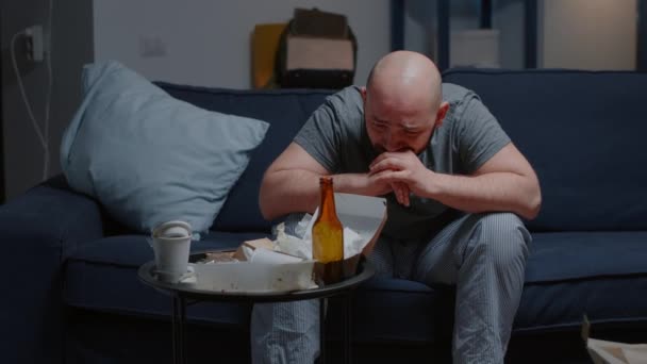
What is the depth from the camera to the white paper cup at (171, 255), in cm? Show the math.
Edges: (176, 220), (169, 282)
Physical size parallel to the image plane ≈ 12.7 cm
Size in the image = √((176 − 169)² + (282 − 220)²) = 62 px
Focal length ≈ 1460 px
Depth = focal length × physical size / size in the image = 1460 × 12.7 / 62 = 299.1 cm
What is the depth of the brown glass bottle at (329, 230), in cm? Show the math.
Edges: (328, 175), (327, 284)
Physical size parallel to the image plane ≈ 22.9 cm
Size in the image = √((328 − 327)² + (284 − 175)²) = 109 px
Depth = focal length × physical size / size in the image = 1460 × 22.9 / 109 = 306.7 cm
